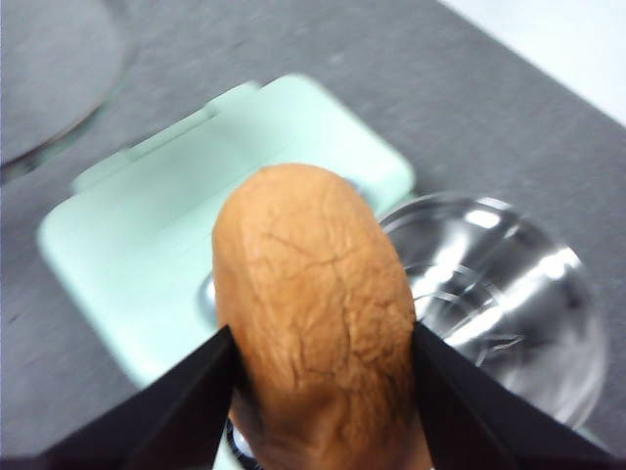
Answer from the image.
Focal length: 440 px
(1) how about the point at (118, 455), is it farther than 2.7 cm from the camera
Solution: Yes
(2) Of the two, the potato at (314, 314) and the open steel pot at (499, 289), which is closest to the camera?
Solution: The potato is nearer the lens.
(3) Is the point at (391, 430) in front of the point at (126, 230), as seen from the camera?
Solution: Yes
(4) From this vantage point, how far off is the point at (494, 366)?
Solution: About 29.8 cm.
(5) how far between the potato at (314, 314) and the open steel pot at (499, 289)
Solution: About 23.9 cm apart.
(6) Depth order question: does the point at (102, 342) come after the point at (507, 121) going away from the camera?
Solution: No
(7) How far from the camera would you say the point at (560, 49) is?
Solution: Around 55.6 cm.
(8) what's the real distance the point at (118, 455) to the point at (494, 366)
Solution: Somewhere around 27.9 cm.
